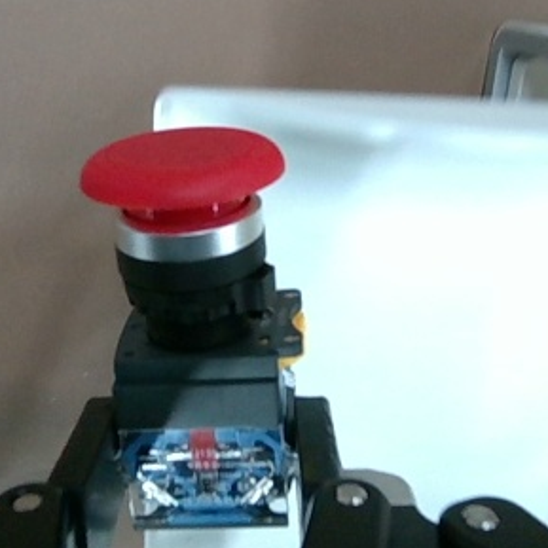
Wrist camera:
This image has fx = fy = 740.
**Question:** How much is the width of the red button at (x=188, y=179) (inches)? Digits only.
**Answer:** 1.6

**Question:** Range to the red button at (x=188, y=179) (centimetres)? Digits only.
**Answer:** 13.7

